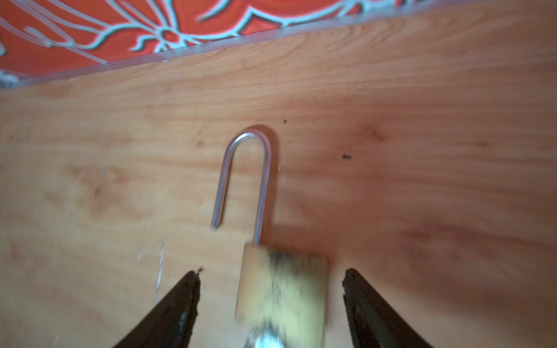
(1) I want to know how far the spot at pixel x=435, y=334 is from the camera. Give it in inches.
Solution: 4.2
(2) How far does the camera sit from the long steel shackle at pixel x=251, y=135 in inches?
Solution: 6.8
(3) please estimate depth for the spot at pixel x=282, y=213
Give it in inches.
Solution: 5.8
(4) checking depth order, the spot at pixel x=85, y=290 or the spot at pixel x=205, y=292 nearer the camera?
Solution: spot at pixel x=205, y=292
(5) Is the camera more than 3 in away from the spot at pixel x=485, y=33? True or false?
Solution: True.
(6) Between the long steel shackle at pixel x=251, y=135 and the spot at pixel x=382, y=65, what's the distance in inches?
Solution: 4.5
